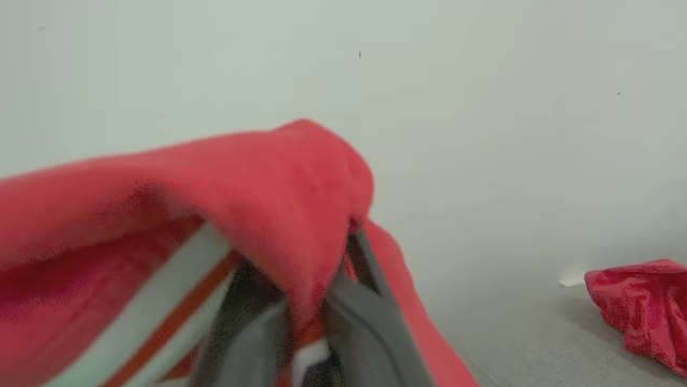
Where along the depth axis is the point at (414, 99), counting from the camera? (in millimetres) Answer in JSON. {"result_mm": 735}
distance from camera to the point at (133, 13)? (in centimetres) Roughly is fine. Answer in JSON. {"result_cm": 50}
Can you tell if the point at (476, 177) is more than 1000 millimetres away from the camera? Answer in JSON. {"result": false}
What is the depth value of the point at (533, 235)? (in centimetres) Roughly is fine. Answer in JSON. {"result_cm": 100}
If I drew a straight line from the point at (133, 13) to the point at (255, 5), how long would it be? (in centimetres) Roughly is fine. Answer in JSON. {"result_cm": 13}
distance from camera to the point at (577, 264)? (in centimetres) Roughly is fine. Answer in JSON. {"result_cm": 112}
